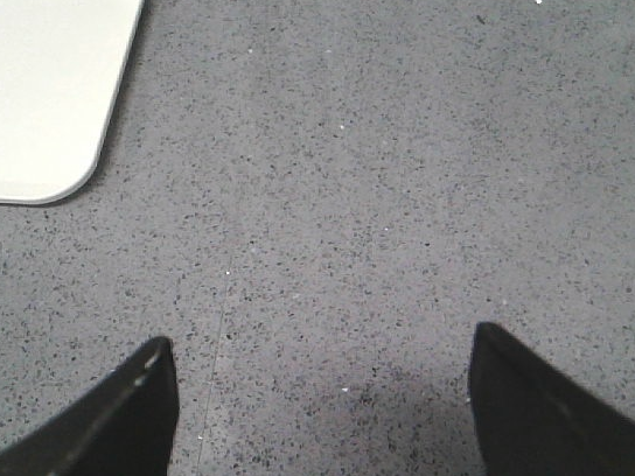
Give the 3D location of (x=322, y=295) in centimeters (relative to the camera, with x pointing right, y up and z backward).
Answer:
(0.3, -3.4, -33.7)

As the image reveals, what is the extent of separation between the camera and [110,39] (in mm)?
430

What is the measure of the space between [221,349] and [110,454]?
24.3 cm

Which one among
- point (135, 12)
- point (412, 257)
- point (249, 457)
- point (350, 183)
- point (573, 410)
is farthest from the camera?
point (135, 12)

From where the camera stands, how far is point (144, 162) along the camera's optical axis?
38.1 cm

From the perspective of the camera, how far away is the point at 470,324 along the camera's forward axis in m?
0.329

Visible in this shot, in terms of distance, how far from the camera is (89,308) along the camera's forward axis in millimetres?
333

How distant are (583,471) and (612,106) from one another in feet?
1.297

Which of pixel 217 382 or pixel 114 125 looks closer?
pixel 217 382

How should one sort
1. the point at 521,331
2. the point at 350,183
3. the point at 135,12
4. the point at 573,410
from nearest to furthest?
the point at 573,410 < the point at 521,331 < the point at 350,183 < the point at 135,12

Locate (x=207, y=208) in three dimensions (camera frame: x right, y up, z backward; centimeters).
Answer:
(-7.0, 1.9, -36.5)

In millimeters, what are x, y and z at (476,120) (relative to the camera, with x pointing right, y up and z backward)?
(111, 82, -398)

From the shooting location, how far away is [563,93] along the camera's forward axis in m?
0.410

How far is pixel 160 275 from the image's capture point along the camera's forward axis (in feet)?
1.124

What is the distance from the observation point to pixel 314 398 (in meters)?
0.310

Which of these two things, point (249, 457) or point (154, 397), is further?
point (249, 457)

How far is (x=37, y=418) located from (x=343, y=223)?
0.653ft

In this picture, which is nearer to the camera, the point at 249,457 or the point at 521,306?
the point at 249,457

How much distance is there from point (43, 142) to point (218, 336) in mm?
185

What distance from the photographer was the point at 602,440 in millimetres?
74

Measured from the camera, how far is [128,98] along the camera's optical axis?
406mm

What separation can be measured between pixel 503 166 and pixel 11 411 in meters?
0.324
